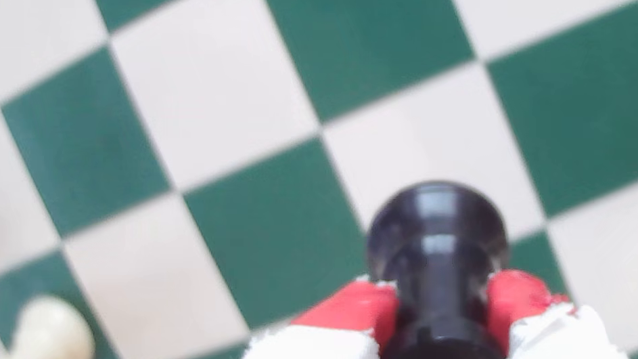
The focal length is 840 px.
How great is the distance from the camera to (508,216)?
7.13 inches

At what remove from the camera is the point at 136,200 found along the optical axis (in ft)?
0.645

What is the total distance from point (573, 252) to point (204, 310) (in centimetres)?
8.9

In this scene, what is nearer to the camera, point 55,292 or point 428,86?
point 428,86

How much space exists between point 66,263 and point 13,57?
0.054m

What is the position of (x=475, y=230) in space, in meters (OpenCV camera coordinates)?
(0.023, 0.008, 0.121)

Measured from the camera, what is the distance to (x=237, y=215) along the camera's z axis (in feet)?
0.632

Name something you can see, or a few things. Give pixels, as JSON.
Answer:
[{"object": "rook", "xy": [436, 234]}]

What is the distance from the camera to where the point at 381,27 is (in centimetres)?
17.5

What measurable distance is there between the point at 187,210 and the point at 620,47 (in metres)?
0.105

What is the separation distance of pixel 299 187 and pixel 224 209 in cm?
1.9

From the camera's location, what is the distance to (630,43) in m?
0.166

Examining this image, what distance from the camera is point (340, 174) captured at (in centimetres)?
18.6

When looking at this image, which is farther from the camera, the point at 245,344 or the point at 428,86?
the point at 245,344

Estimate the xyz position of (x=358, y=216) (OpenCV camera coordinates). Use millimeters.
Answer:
(9, 8, 188)

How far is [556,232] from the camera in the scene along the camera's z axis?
0.180 meters

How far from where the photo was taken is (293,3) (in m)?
0.177

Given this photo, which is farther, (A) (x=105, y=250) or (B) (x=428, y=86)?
(A) (x=105, y=250)
